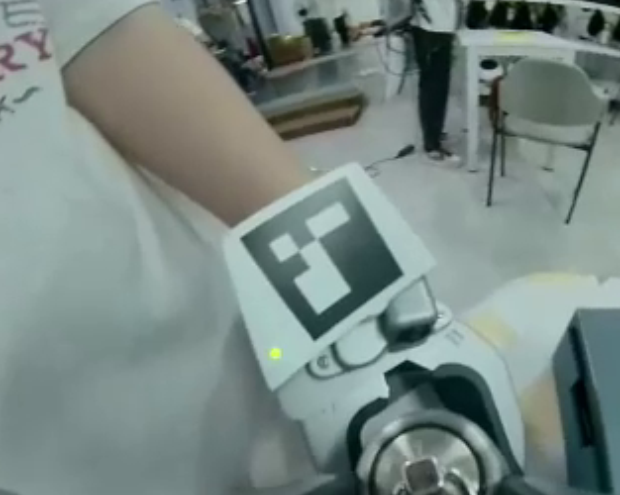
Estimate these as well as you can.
Q: Which lies at a shorter distance from the camera: the spot at (432, 232) or the spot at (357, 272)?
Options: the spot at (357, 272) | the spot at (432, 232)
A: the spot at (357, 272)
Q: What's the distance to the spot at (288, 313) from the camera position?
Options: 0.13 meters | 0.24 meters
A: 0.13 meters
Q: distance from the spot at (357, 272) to the spot at (496, 232)?
Options: 0.97 meters | 1.44 meters | 0.66 meters | 2.13 meters
A: 1.44 meters
Q: Nearer to camera: the spot at (496, 232), or the spot at (456, 167)?
Options: the spot at (456, 167) | the spot at (496, 232)
A: the spot at (496, 232)
Q: In this photo, does the spot at (603, 476) lie less than 0.05 meters from the point the shot was taken from?
Options: No | Yes
A: No
Q: what is distance of the spot at (264, 86) to the camera
Options: 6.38 meters | 3.84 meters | 2.31 meters
A: 3.84 meters
Q: Judging from the image, how far is the spot at (288, 313) from the spot at (264, 86)?
Options: 4.26 meters | 7.38 meters
A: 4.26 meters
